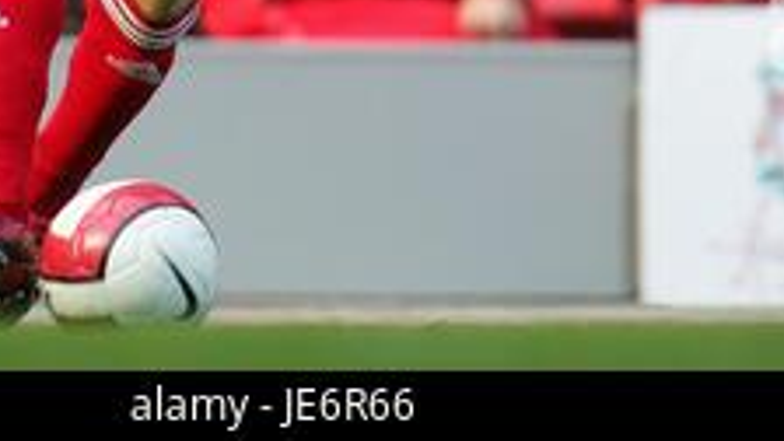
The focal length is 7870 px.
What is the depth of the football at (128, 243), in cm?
1214.8
